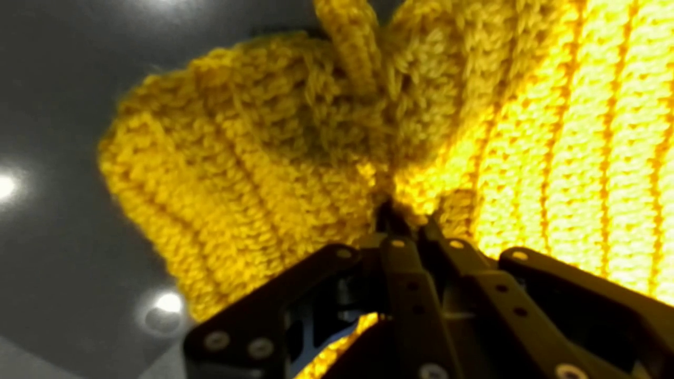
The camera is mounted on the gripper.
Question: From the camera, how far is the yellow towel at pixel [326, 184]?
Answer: Maybe 14.8 cm.

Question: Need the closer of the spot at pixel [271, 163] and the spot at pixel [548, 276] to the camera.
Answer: It looks like the spot at pixel [548, 276] is nearer.

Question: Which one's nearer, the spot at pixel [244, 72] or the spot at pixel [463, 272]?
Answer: The spot at pixel [463, 272] is the nearer one.

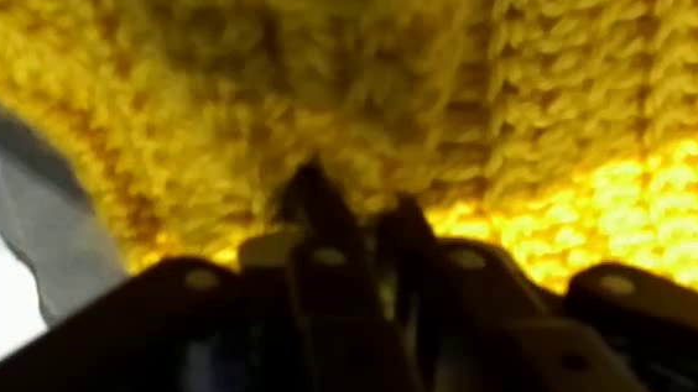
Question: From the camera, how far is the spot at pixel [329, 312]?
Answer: Maybe 11.3 cm.

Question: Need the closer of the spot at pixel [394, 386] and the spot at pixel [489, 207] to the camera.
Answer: It looks like the spot at pixel [394, 386] is nearer.

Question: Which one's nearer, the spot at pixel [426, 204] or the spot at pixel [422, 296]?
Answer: The spot at pixel [422, 296] is the nearer one.

